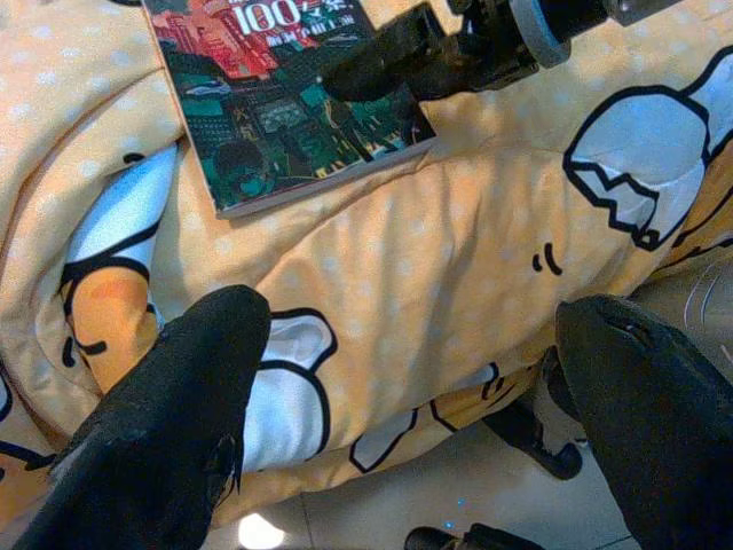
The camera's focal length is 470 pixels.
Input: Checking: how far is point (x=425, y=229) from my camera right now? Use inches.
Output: 11.5 in.
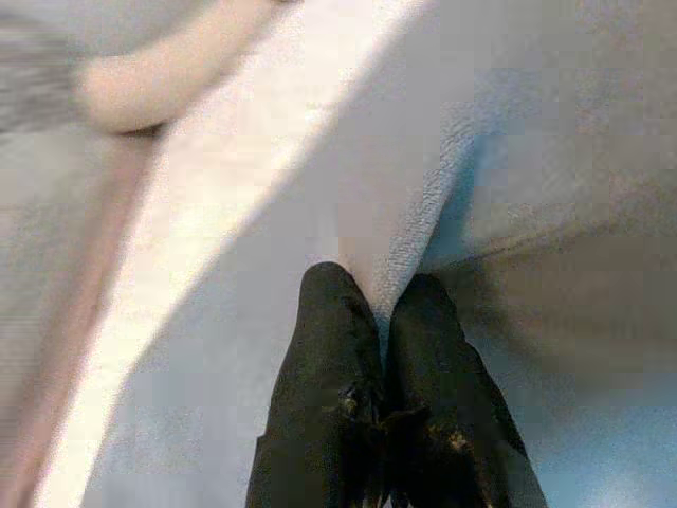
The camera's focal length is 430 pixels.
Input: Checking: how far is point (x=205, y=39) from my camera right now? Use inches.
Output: 35.6 in.
